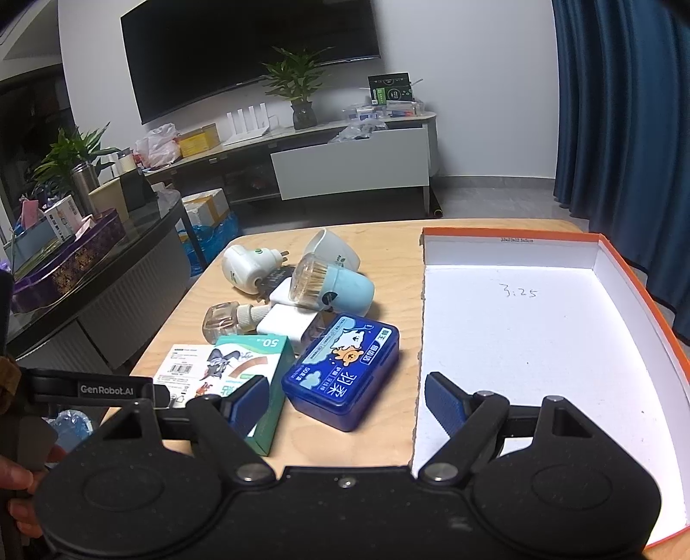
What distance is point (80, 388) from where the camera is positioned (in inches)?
5.22

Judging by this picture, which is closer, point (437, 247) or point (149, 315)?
point (437, 247)

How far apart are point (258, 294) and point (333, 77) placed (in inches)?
56.46

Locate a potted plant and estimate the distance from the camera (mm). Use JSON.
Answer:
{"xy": [297, 92], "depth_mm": 1170}

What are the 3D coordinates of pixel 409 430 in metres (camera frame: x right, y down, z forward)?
(0.044, 0.091, 0.214)

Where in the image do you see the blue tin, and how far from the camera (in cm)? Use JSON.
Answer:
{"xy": [342, 370], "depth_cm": 22.6}

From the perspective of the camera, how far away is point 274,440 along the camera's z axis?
8.79 inches

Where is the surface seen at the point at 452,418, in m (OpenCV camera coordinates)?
(0.036, 0.040, 0.102)

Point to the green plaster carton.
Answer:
(248,374)

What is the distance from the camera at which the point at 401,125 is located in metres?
1.11

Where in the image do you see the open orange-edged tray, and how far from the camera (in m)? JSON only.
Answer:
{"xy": [539, 335], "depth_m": 0.254}

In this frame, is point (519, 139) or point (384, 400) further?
point (519, 139)

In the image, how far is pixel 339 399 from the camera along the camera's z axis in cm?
20.7

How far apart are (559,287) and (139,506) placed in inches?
14.77

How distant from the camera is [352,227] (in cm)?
49.2

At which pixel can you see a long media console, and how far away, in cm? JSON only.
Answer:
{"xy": [345, 151], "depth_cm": 110.1}

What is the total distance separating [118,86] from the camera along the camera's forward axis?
49.96 inches

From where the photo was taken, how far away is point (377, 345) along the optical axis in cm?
24.1

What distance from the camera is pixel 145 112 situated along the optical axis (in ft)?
4.45

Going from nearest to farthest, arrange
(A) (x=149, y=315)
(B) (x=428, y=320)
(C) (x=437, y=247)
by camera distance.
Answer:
(B) (x=428, y=320), (C) (x=437, y=247), (A) (x=149, y=315)

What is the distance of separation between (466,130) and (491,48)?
0.49 m

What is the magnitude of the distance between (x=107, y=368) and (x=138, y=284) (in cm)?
18.6

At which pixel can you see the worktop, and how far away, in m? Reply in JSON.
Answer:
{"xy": [379, 435], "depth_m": 0.215}
